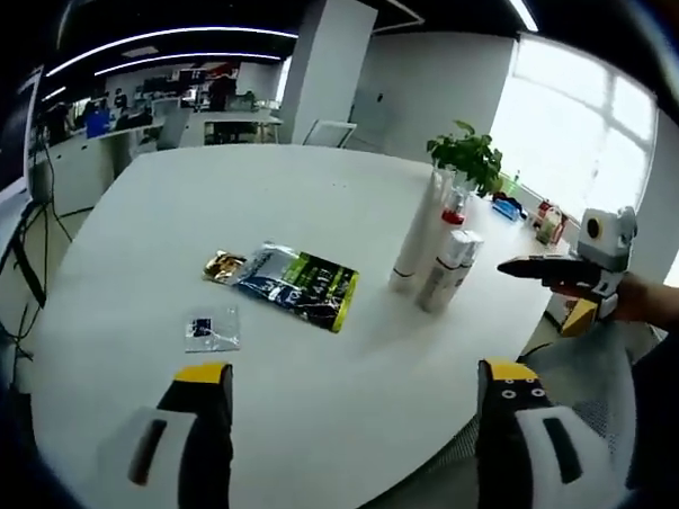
Given point (297, 360) and point (355, 87), the farther one from the lens is point (355, 87).
The distance from the camera to point (273, 76) is 4303 mm.
Between point (198, 169) and point (490, 286), the one that comes first in depth is point (490, 286).
Relative to the camera, point (503, 100) sits at a depth of 1675 mm.
Point (220, 196) has a depth from the camera of 491 mm.
